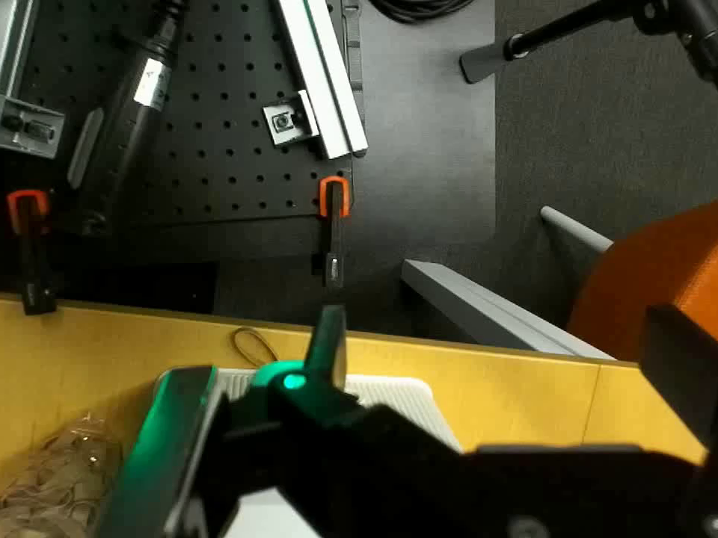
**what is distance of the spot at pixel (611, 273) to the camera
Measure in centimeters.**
98.9 cm

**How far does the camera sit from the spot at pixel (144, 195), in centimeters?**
51.7 cm

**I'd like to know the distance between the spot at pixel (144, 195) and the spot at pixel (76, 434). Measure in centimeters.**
23.6 cm

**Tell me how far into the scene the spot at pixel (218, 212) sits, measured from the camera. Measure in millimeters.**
531 mm

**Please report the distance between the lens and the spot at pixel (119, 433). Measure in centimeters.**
56.4 cm

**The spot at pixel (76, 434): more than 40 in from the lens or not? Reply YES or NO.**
NO

